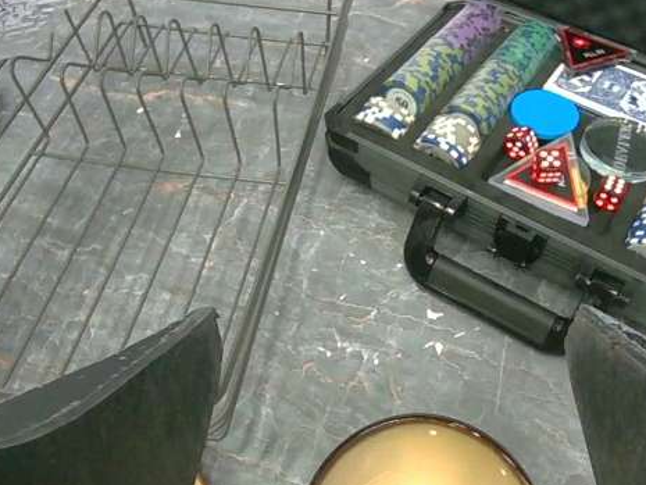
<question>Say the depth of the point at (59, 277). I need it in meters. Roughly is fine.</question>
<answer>0.44 m</answer>
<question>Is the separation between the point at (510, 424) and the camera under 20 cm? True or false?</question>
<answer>False</answer>
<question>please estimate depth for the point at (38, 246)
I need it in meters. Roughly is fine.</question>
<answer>0.46 m</answer>
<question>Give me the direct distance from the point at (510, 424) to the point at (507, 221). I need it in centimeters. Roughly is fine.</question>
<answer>13 cm</answer>
